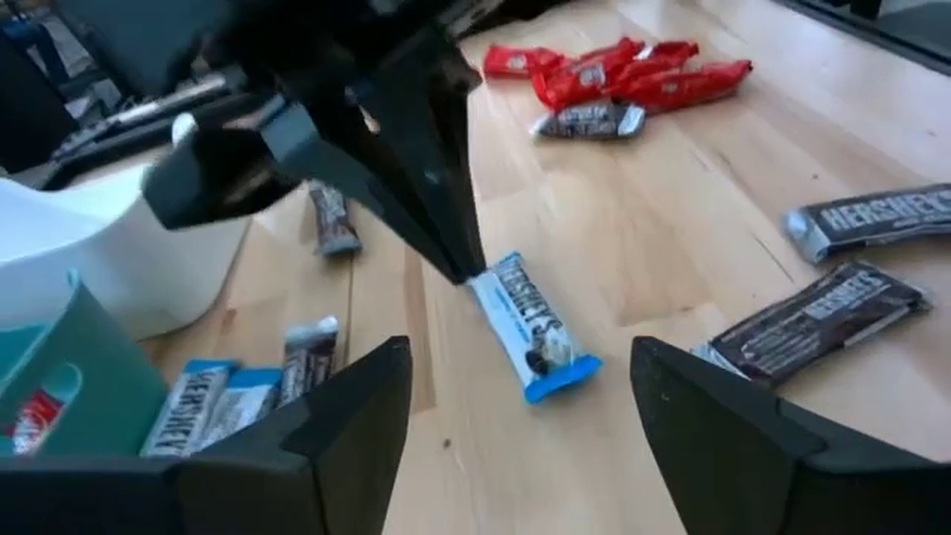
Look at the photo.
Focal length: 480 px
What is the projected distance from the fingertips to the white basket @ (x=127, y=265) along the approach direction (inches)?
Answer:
The approach depth from the fingertips to the white basket @ (x=127, y=265) is about 5.7 inches.
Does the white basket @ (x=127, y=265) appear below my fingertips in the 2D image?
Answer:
No.
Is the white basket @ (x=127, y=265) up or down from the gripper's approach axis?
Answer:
To aim directly at the white basket @ (x=127, y=265), the end effector must shift, in its own frame, down.
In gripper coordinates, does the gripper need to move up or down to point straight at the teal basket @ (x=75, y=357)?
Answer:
To aim directly at the teal basket @ (x=75, y=357), the end effector must shift, in its own frame, down.
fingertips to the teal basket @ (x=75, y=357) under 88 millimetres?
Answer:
no
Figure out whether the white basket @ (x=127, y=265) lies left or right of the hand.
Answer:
Aligning the TCP with the white basket @ (x=127, y=265) requires a shift to the left.
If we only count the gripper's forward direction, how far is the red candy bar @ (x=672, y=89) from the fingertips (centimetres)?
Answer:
In the gripper's forward direction, the gap from the tips to the red candy bar @ (x=672, y=89) measures 24.0 centimetres.
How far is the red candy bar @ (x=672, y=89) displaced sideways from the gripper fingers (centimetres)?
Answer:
Measured sideways from the fingers, the position of the red candy bar @ (x=672, y=89) is 11.5 centimetres right.
